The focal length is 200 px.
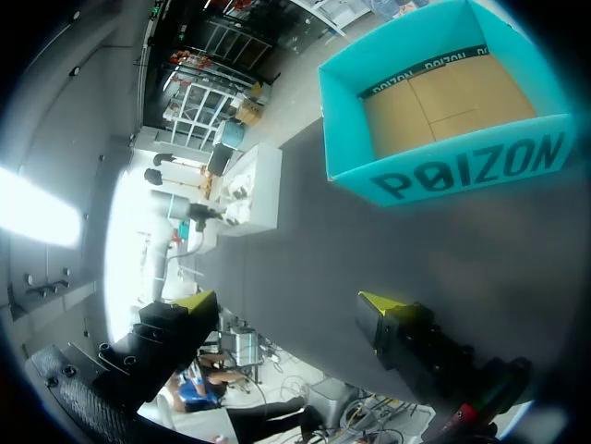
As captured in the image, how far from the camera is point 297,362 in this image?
57.22 inches

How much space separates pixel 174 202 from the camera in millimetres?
664

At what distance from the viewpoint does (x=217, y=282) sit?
3.575 feet

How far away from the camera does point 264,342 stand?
185.4cm

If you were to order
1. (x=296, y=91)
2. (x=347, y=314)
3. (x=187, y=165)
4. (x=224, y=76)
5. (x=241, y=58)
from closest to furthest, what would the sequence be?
(x=347, y=314) → (x=296, y=91) → (x=224, y=76) → (x=241, y=58) → (x=187, y=165)

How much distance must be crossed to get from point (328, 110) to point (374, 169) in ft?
0.504

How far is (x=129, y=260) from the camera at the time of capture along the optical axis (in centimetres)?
315.2

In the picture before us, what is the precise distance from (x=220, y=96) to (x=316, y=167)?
159.70 inches

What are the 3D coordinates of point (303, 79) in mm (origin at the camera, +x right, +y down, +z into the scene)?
(191, -1960, 2128)

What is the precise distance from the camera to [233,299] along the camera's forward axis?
85.6cm

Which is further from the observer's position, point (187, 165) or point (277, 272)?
point (187, 165)

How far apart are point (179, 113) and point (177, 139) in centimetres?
122.6

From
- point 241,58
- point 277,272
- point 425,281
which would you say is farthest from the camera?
point 241,58

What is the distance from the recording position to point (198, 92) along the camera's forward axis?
308.4 centimetres

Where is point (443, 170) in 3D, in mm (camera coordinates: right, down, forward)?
(187, -64, 175)

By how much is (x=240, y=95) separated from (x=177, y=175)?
2.523 metres

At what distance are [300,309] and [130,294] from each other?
4490 millimetres

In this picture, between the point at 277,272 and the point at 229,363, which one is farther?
the point at 229,363

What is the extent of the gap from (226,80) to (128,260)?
13.456ft

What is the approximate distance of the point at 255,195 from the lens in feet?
1.952

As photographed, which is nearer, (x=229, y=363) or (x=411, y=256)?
(x=411, y=256)

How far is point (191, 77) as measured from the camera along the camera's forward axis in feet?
6.945

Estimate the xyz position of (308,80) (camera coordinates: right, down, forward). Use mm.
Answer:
(253, -1846, 2020)
